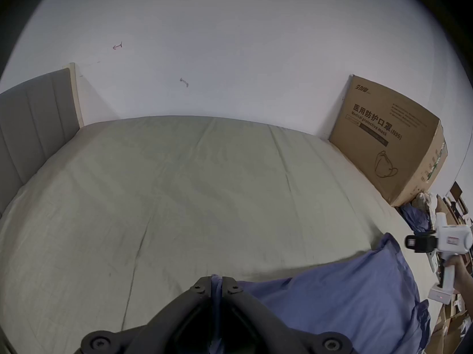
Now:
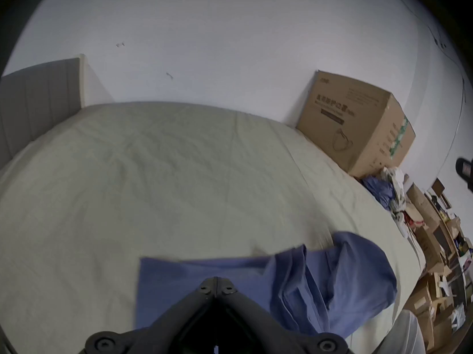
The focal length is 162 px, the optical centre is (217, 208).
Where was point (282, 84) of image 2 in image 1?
[316, 91]
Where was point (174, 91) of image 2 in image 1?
[191, 102]
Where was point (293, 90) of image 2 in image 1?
[328, 99]
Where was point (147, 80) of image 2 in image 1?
[156, 89]
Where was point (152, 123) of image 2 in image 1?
[176, 164]
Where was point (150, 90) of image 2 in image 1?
[161, 102]
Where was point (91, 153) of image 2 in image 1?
[97, 245]
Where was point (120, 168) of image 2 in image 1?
[154, 292]
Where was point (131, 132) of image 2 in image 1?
[148, 188]
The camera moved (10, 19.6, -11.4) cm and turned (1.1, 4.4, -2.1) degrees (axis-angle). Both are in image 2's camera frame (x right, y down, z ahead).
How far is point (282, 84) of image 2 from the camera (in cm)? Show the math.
Same point in image 1: (316, 91)
Lens distortion: too large to triangulate
Depth ≈ 80.3 cm
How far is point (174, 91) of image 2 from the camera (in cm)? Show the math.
Same point in image 1: (191, 102)
Lens distortion: too large to triangulate
Depth ≈ 79.5 cm
